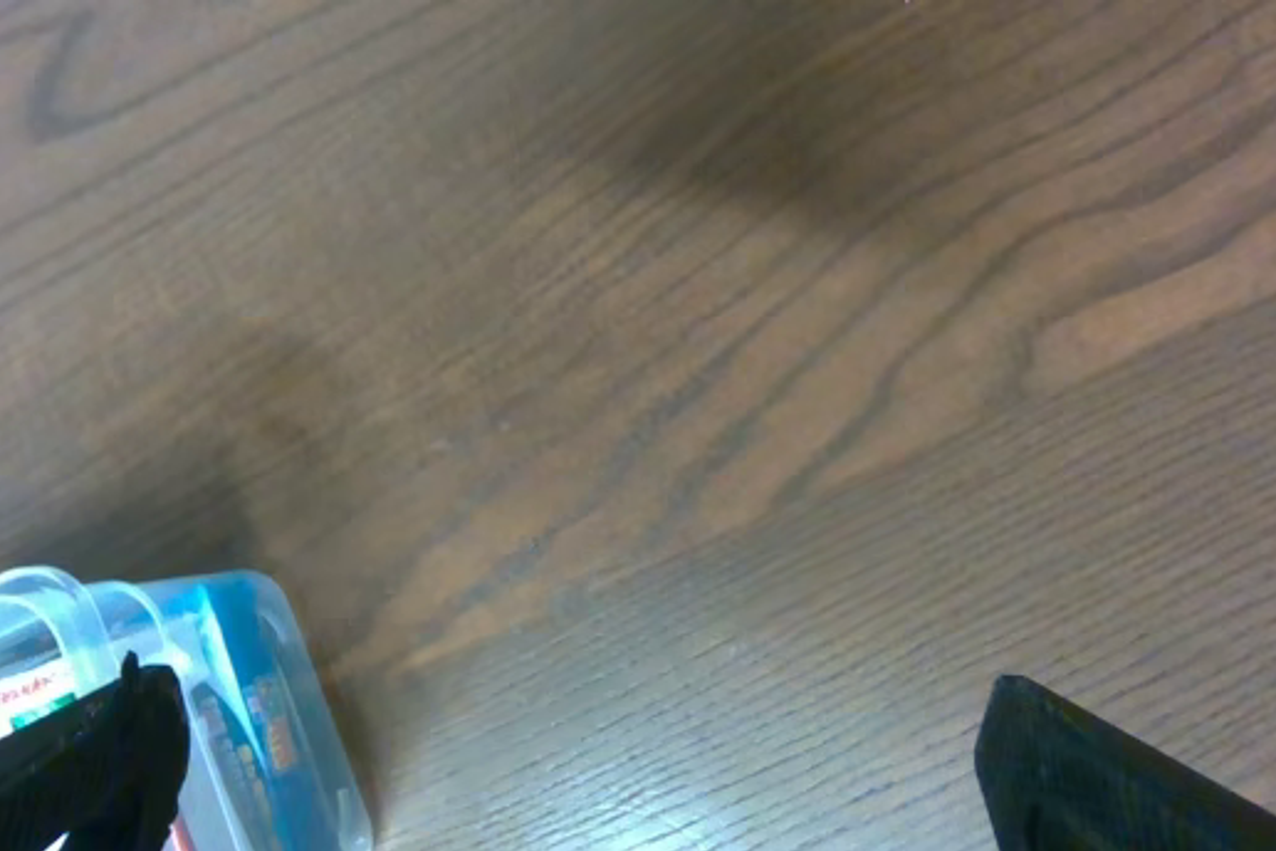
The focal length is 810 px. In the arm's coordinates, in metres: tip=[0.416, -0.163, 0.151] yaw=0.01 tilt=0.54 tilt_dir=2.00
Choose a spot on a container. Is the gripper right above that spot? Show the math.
Container: at (21, 644)
Where the gripper would land: (704, 585)
Gap right in the image ≈ -0.180 m
Gap up in the image ≈ -0.015 m
Image right, in the arm's axes = (cos(yaw), sin(yaw)) = (cos(0.01), sin(0.01)) = (1.000, 0.010)
Image up, in the arm's axes = (-sin(yaw), cos(yaw)) = (-0.010, 1.000)
Move = gap right * image right + gap up * image up = -0.180 * (1.000, 0.010) + (-0.015) * (-0.010, 1.000) = (-0.180, -0.017) m
Target = tip + move = (0.416, -0.163) + (-0.180, -0.017) = (0.236, -0.180) m
Distance to move = sqrt((-0.180)^2 + (-0.017)^2) = 0.181 m
Lined up (within 0.02 m)? 0.181 >= 0.02, so no
